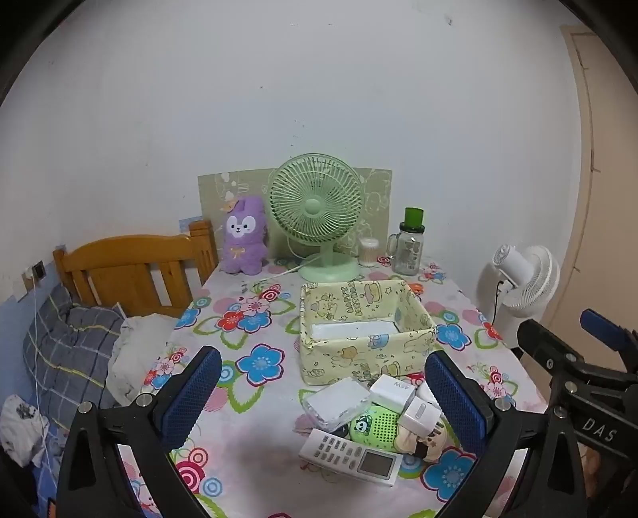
How much distance separates the camera from the point at (276, 408) in millimetres? Answer: ~318 mm
camera to the point at (288, 180) distance pls
Use millimetres. Answer: ~492 mm
In three-dimensional space, how far apart are the point at (252, 134) and the point at (276, 408) in millimetres? Answer: ~689 mm
